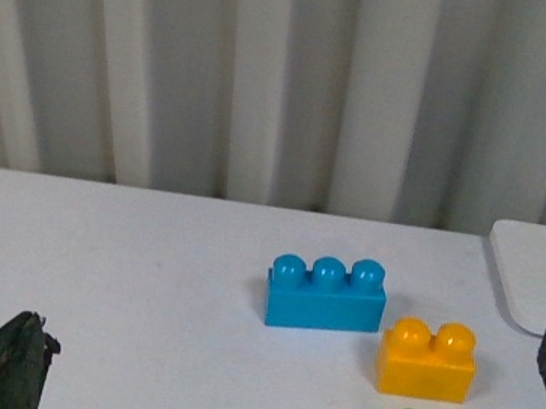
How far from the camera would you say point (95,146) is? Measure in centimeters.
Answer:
approximately 72.9 cm
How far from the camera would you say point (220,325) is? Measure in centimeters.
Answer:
approximately 50.4 cm
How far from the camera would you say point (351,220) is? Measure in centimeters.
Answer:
approximately 68.1 cm
